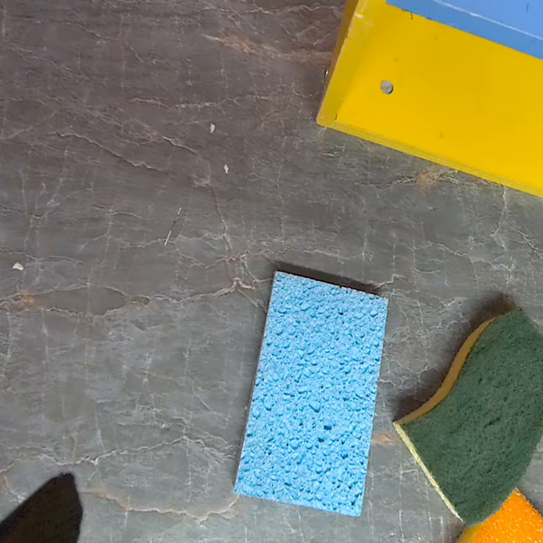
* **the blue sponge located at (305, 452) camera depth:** 29.0 centimeters
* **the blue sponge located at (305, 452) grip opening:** 7.4 centimeters
